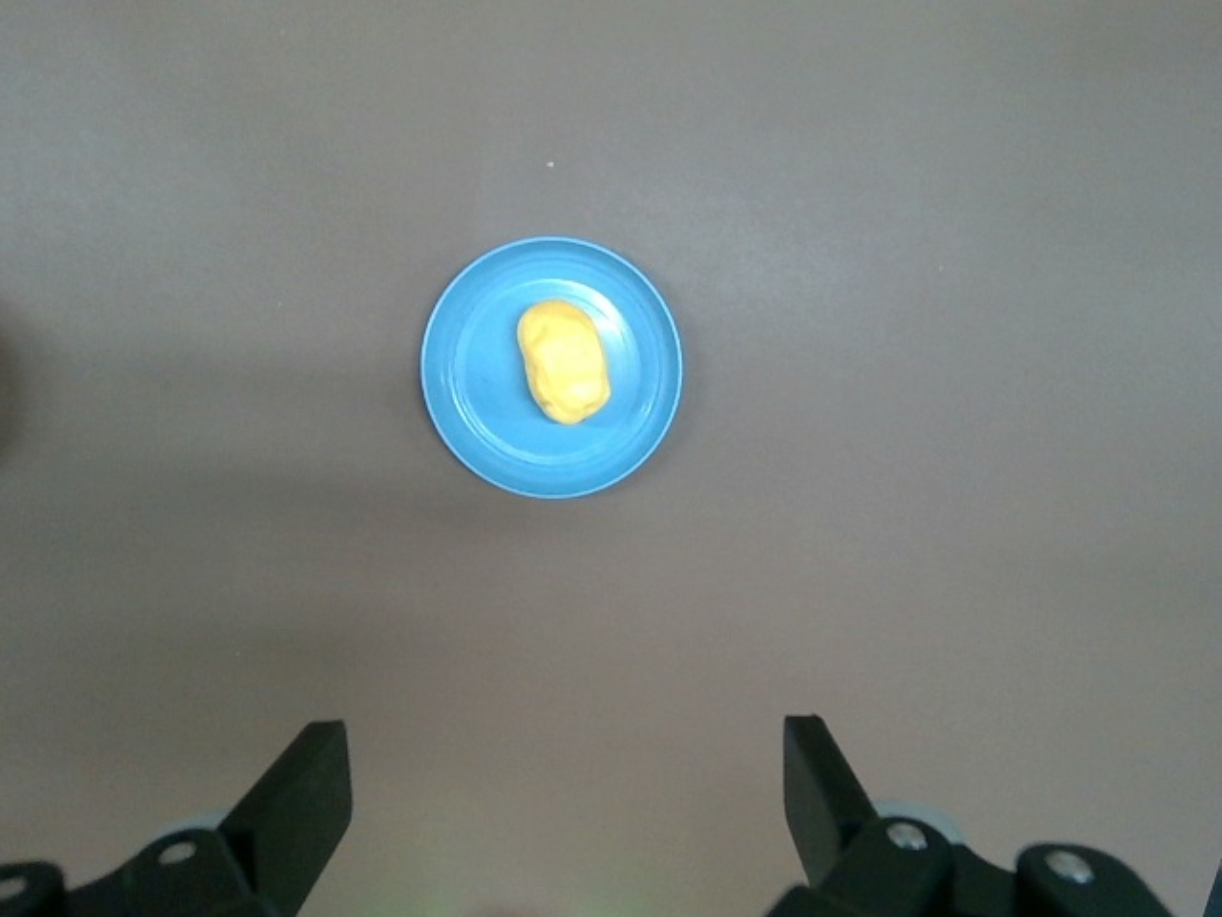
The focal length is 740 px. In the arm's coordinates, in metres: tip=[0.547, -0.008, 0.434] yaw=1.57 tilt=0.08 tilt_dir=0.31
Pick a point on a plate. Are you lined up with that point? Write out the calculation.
Plate: at (489, 421)
Where the gripper would land: (582, 433)
Error right in the image ~ -0.072 m
Error up in the image ~ 0.011 m
Image right, in the arm's axes = (cos(yaw), sin(yaw)) = (cos(1.57), sin(1.57)) = (0.001, 1.000)
Image up, in the arm's axes = (-sin(yaw), cos(yaw)) = (-1.000, 0.001)
Move = error right * image right + error up * image up = -0.072 * (0.001, 1.000) + 0.011 * (-1.000, 0.001) = (-0.011, -0.072) m
Target = tip + move = (0.547, -0.008) + (-0.011, -0.072) = (0.536, -0.080) m
Length of the move = sqrt((-0.011)**2 + (-0.072)**2) = 0.073 m
Lined up (within 0.02 m)? 0.073 >= 0.02, so no
